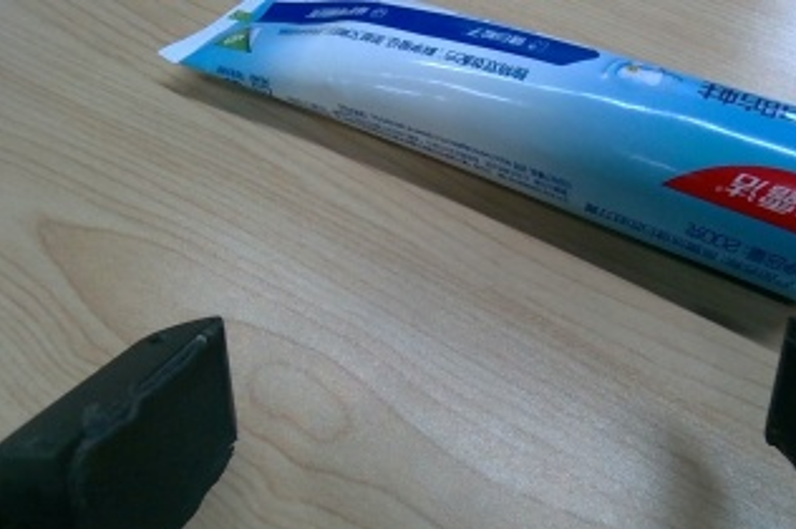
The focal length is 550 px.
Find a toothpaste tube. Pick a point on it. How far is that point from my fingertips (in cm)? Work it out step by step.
Where the fingertips would meet: at (492, 343), depth ≈ 11.2 cm
Toothpaste tube: at (764, 187), depth ≈ 10.7 cm
Forward = object depth - fingertip depth = 10.7 - 11.2 = -0.5 cm
Right of the fingertips ≈ 5.3 cm
Down from the fingertips ≈ -3.1 cm
Straight-line distance = sqrt(forward^2 + right^2 + down^2) = sqrt((-0.5)^2 + 5.3^2 + (-3.1)^2) = 6.2 cm
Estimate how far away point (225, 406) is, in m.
0.083
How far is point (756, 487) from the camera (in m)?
0.108
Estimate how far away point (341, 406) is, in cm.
11.7
